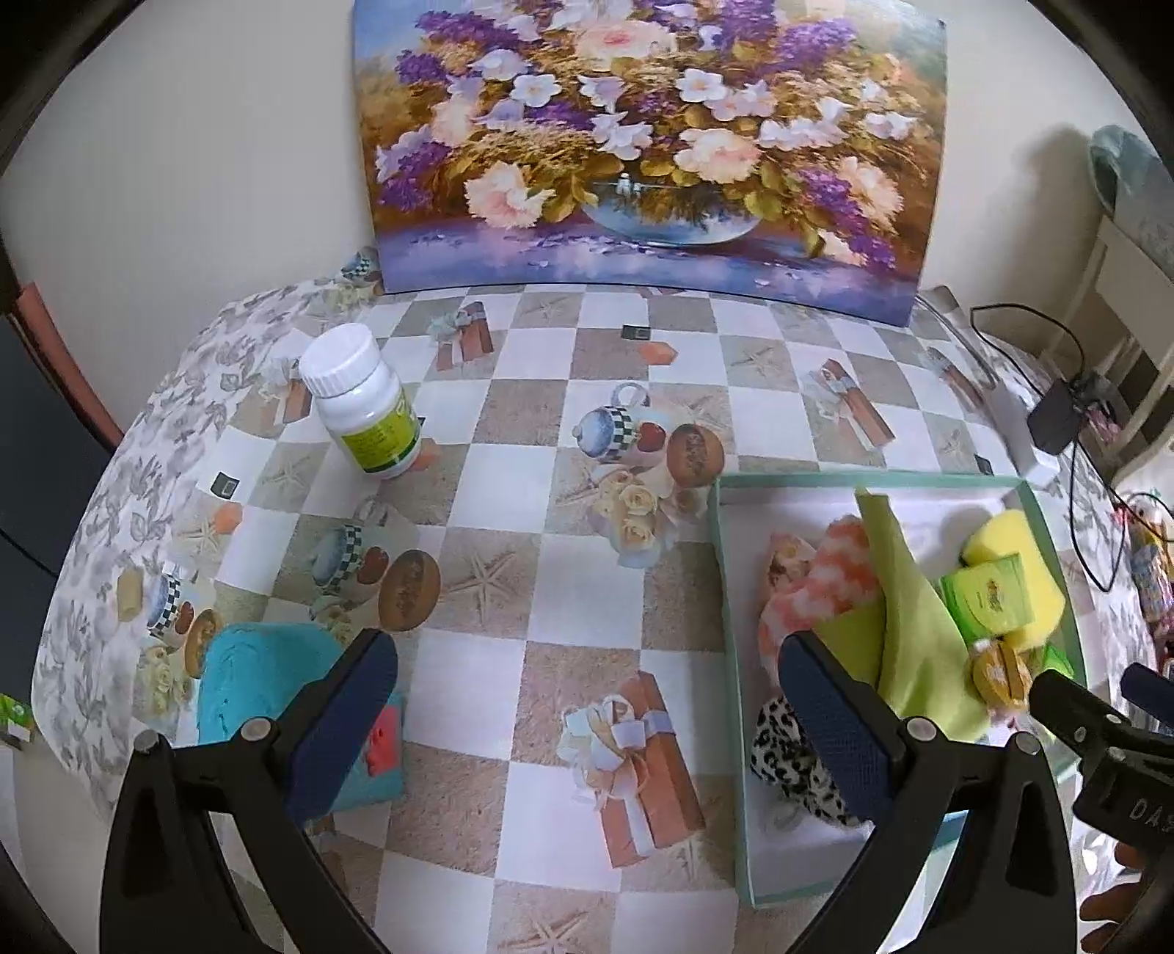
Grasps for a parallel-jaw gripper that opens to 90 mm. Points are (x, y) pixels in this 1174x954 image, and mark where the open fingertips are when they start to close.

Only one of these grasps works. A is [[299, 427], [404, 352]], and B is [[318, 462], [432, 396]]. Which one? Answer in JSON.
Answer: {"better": "A", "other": "misses"}

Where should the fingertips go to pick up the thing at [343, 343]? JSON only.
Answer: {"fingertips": [[302, 419], [402, 357]]}

